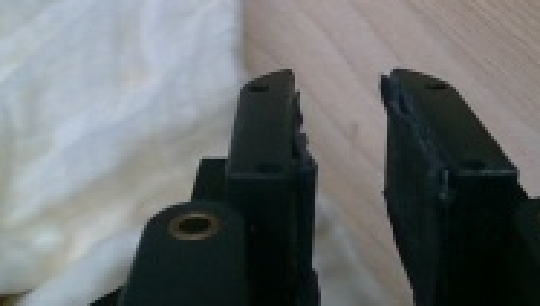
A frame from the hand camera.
**Report the depth value at the point at x=41, y=131. No need to be exact.**
6 inches

**How far is the point at x=486, y=96 from me, looking through this camera? No need to be exact.**
7 inches

**Can you tell how far the point at x=119, y=183 is from the camera? No need to be exact.**
5 inches

**Which is at a greater distance from the camera, the point at x=79, y=160 or the point at x=145, y=186?**
the point at x=79, y=160

**Work out how far the point at x=145, y=186 is from the point at x=371, y=200. No need to be exact.**
2 inches

